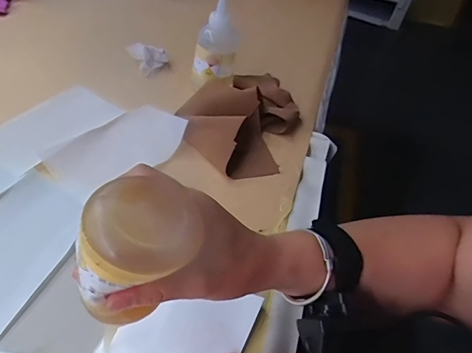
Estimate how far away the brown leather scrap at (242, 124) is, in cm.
55.1
